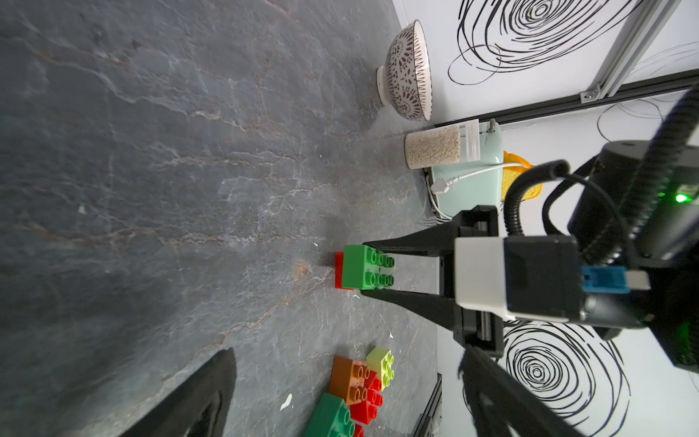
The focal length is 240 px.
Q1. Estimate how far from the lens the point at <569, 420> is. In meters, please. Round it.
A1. Roughly 0.58 meters

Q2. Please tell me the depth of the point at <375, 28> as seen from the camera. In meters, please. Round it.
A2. Roughly 0.34 meters

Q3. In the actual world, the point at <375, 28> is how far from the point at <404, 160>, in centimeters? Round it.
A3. Roughly 20 centimeters

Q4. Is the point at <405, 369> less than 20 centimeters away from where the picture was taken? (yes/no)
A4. No

